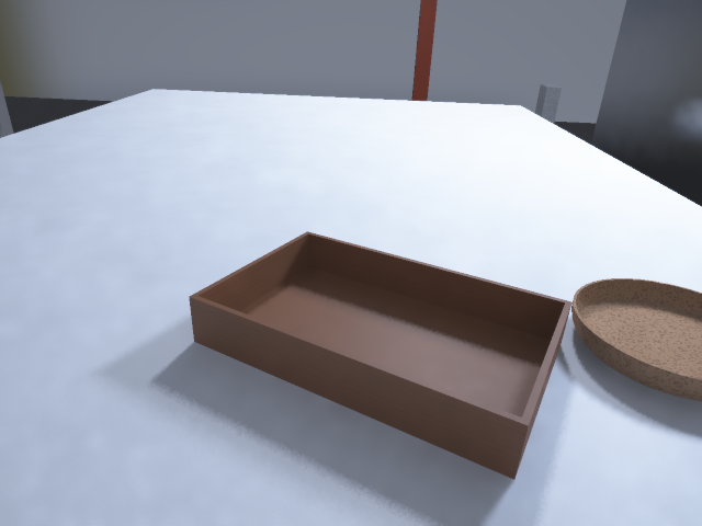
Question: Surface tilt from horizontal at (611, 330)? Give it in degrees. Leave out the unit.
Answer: 0

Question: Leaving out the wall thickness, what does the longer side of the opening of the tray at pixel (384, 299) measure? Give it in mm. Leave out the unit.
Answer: 162

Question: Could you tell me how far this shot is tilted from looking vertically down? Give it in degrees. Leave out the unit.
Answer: 64

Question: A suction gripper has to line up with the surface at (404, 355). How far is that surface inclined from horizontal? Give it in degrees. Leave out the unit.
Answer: 0

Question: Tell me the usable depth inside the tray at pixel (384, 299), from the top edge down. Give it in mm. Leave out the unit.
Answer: 24

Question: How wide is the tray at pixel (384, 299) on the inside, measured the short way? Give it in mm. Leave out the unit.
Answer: 100

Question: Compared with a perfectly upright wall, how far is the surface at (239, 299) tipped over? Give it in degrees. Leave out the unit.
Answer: 0

